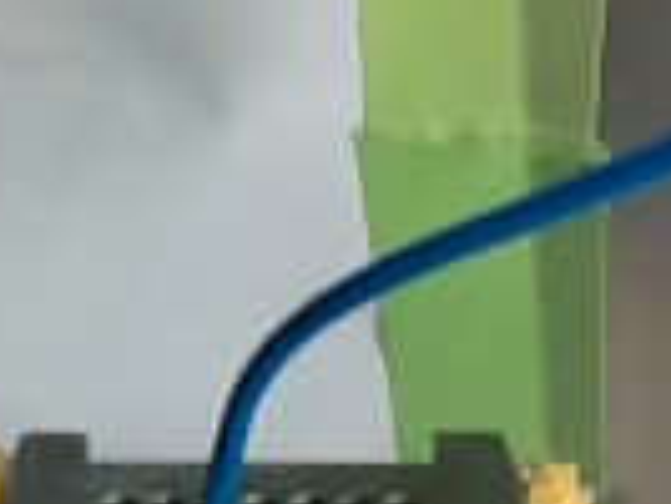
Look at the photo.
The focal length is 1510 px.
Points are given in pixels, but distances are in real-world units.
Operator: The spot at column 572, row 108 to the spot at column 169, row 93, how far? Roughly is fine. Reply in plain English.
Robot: 7 cm or so.
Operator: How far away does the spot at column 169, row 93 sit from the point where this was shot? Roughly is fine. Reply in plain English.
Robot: 28 cm.
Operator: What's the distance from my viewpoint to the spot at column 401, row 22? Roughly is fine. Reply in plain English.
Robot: 25 cm or so.
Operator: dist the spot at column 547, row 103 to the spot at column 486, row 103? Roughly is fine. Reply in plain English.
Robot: 1 cm or so.
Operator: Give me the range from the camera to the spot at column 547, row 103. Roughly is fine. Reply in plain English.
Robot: 26 cm from the camera.
